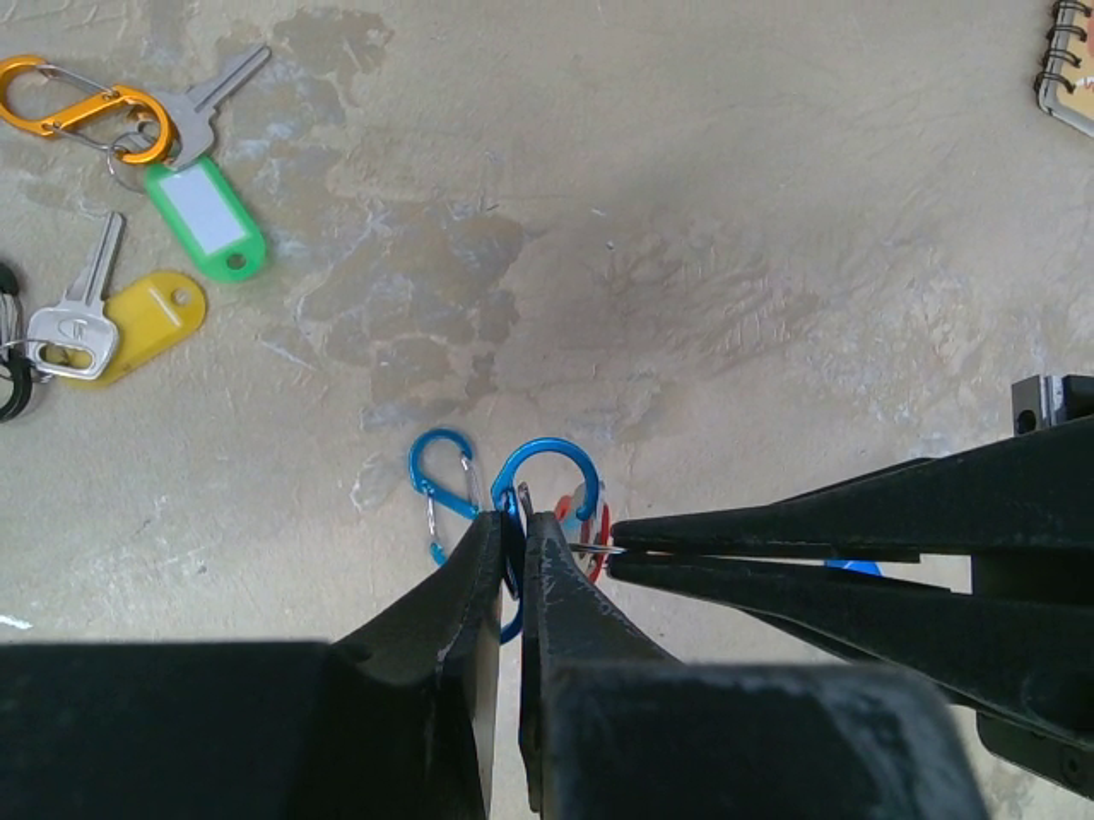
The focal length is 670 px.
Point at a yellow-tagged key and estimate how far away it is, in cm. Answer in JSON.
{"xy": [129, 325], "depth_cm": 20.6}
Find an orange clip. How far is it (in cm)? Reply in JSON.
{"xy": [77, 103], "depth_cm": 20.0}
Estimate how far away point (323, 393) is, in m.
0.225
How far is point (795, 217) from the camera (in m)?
0.275
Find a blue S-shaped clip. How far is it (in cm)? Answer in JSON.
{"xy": [549, 468], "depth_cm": 24.6}
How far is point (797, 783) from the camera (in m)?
0.029
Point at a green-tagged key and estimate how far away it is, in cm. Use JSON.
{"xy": [207, 214], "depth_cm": 20.9}
